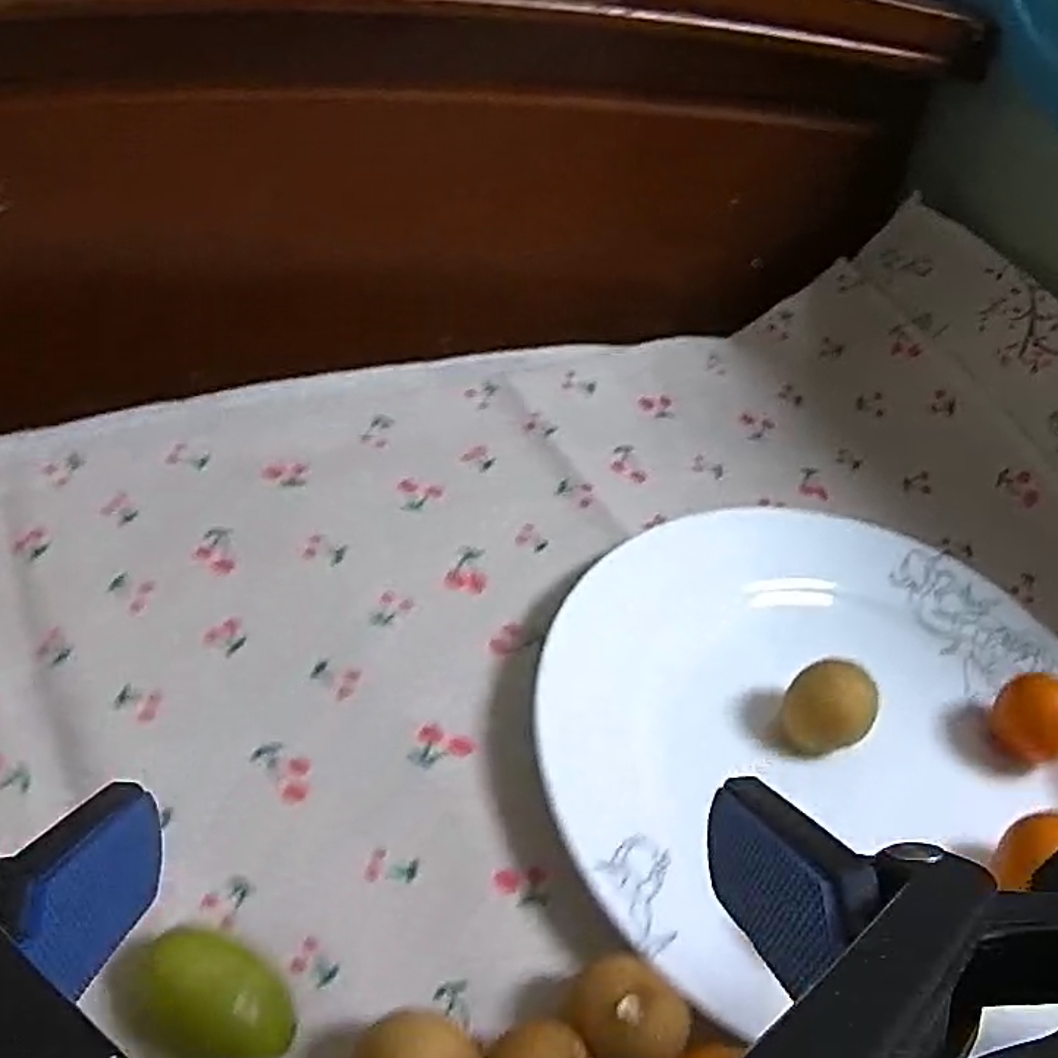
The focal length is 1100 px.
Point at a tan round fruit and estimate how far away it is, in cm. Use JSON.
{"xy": [828, 708], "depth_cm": 29.4}
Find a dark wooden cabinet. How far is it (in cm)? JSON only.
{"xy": [348, 140], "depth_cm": 37.3}
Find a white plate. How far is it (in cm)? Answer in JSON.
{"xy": [671, 609], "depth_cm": 33.2}
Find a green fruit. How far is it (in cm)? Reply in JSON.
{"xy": [216, 994], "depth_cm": 21.1}
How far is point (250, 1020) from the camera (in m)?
0.21
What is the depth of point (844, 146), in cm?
43.4
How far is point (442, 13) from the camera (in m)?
0.33
